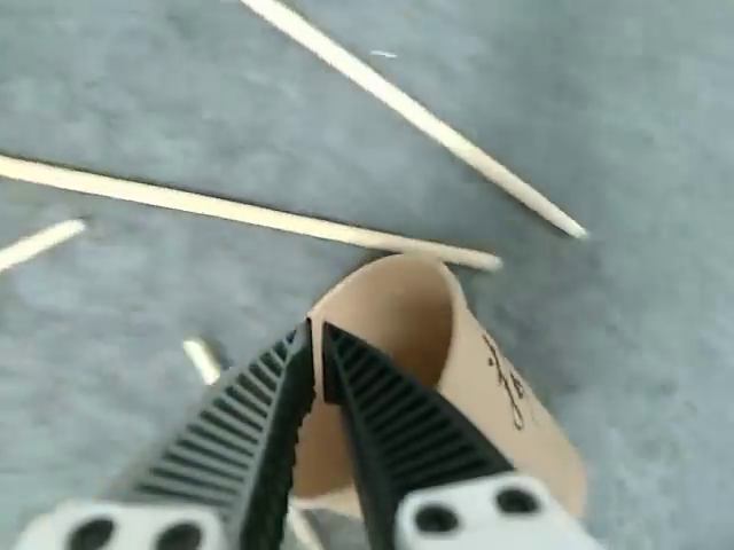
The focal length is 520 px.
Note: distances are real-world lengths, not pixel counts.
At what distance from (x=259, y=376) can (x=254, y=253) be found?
0.066m

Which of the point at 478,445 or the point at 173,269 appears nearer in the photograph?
the point at 478,445

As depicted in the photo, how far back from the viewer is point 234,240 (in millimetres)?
165

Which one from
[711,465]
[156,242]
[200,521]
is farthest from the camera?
[711,465]

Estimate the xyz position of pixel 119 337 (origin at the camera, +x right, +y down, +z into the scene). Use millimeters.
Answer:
(-77, 22, 170)

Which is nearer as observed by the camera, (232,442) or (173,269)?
(232,442)

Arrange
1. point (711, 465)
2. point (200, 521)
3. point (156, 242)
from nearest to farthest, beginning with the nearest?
point (200, 521), point (156, 242), point (711, 465)

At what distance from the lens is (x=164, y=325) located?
0.559 feet

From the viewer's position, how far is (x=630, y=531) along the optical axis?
0.235 meters

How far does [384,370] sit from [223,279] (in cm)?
7.8

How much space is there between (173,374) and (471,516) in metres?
0.129

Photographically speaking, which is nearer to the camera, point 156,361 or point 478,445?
point 478,445

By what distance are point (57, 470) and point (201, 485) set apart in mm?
130

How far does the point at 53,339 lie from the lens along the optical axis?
0.169 m

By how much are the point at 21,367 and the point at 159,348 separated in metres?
0.045

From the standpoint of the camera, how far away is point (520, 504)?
3.01 inches

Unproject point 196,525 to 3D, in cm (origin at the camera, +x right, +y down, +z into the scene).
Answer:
(-2.2, 3.5, 7.1)

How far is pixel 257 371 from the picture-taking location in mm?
109

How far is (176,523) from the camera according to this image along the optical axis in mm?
72

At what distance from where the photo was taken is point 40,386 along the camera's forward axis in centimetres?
17.3

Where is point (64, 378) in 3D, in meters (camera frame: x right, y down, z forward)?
(-0.096, 0.036, 0.173)

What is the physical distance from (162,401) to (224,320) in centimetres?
3.7

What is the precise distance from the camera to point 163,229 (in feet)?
0.534
